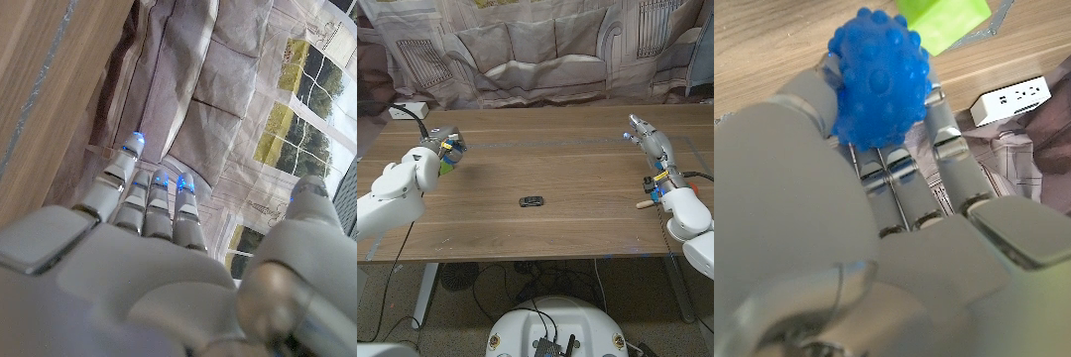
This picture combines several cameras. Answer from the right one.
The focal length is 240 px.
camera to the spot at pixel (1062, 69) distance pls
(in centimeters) 56.9 cm, roughly.
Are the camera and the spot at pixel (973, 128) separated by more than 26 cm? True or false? true
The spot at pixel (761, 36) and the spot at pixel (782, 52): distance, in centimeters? Just about 2.7 cm.
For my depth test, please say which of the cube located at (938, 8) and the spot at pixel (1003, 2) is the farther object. That would be the spot at pixel (1003, 2).
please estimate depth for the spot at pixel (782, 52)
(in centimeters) 23.7 cm.
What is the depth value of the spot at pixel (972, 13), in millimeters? The spot at pixel (972, 13) sits about 192 mm away.
